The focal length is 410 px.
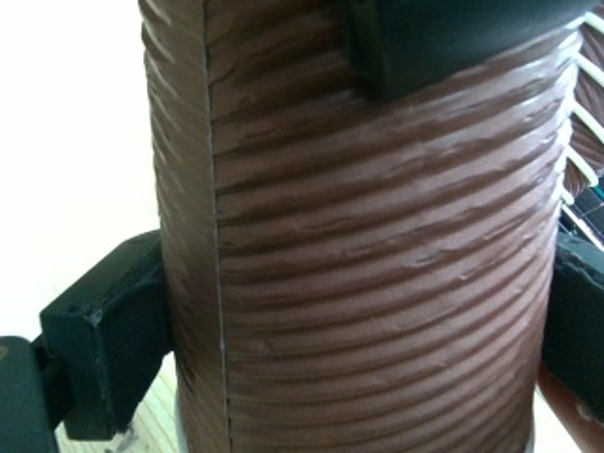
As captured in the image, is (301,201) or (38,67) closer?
(301,201)

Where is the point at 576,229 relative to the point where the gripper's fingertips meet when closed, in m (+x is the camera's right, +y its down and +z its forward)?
(1.116, 0.005, 1.530)

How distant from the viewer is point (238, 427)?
6.3 centimetres

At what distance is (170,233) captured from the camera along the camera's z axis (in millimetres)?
63

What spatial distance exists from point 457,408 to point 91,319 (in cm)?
5.7

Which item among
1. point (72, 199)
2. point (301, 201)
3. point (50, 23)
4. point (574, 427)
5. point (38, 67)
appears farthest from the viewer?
point (50, 23)

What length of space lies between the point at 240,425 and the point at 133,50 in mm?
337

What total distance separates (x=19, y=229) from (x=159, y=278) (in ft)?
0.373

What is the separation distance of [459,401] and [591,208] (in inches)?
75.56

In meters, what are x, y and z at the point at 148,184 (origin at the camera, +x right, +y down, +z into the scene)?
(-0.085, -0.023, 0.229)

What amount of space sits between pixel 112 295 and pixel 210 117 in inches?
1.40

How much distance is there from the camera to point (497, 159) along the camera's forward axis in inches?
2.03

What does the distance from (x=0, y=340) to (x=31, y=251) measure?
0.105 metres

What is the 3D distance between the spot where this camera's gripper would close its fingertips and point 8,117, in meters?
0.174

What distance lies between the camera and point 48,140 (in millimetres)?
197

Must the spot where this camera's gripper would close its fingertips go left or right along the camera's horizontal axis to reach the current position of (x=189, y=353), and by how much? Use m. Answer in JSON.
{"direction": "left", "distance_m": 0.030}

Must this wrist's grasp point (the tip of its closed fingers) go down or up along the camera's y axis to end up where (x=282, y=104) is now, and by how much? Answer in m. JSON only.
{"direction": "up", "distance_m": 0.020}

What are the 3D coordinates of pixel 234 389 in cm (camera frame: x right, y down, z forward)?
(-1.0, 2.4, 6.1)

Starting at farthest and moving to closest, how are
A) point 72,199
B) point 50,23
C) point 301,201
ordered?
point 50,23 > point 72,199 > point 301,201

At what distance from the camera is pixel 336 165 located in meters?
0.048

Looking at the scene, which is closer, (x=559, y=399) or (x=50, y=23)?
(x=559, y=399)

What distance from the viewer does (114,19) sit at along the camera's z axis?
1.110ft

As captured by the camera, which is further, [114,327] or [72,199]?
[72,199]

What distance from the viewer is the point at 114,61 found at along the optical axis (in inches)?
11.56

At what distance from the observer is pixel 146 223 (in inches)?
8.12

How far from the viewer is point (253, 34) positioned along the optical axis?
4.4 cm

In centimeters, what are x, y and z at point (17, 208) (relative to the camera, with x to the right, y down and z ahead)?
(-11.1, -0.7, 16.2)
